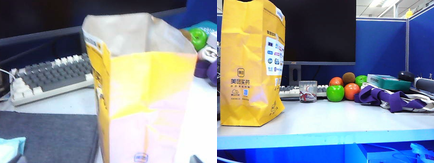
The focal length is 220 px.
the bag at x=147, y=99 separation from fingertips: 6.3 inches
